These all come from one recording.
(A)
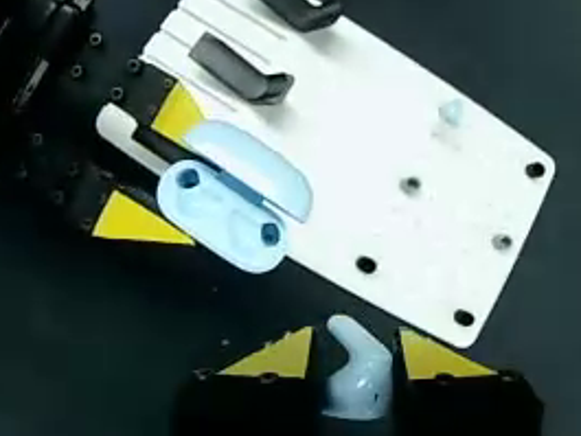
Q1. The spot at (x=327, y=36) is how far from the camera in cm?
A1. 29.8 cm

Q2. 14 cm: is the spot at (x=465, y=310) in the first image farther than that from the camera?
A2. yes

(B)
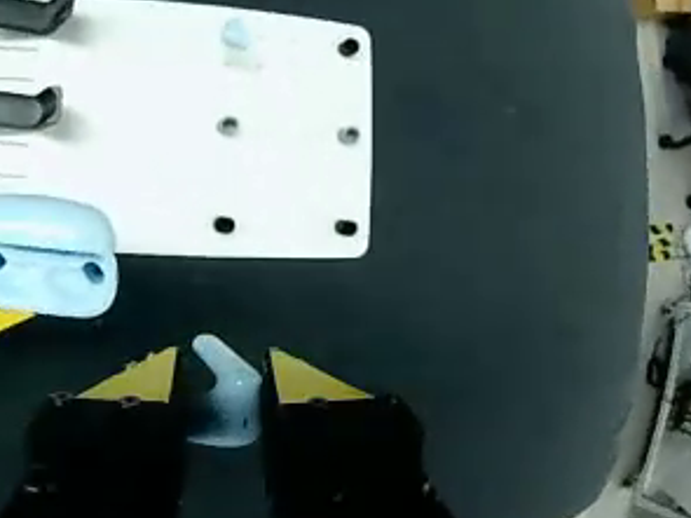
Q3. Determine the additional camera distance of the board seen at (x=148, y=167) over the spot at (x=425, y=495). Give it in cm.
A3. 19.4 cm

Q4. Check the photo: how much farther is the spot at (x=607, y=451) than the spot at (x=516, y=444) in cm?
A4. 8.5 cm

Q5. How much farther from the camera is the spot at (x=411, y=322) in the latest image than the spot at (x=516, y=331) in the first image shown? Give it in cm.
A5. 5.4 cm

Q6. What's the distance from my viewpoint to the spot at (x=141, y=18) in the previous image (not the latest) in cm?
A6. 29.6 cm

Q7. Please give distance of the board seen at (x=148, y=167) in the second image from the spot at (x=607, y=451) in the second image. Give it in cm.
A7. 60.5 cm

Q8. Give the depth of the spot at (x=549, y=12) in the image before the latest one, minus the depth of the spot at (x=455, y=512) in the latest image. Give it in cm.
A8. -10.4 cm

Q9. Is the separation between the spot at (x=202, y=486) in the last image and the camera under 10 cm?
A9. no

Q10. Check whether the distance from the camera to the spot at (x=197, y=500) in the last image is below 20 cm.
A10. no

